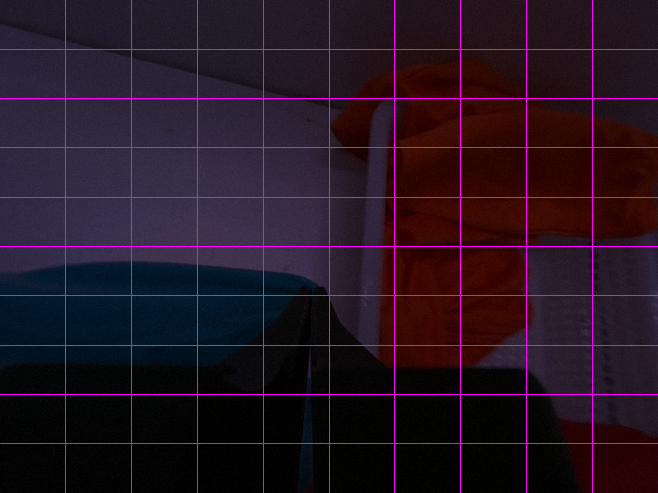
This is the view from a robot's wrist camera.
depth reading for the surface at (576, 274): 41.4 cm
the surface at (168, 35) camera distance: 34.5 cm
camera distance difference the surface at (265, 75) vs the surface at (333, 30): 5.8 cm
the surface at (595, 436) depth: 28.7 cm
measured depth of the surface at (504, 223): 35.6 cm
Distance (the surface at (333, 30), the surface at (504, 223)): 21.9 cm
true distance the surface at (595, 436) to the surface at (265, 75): 40.4 cm
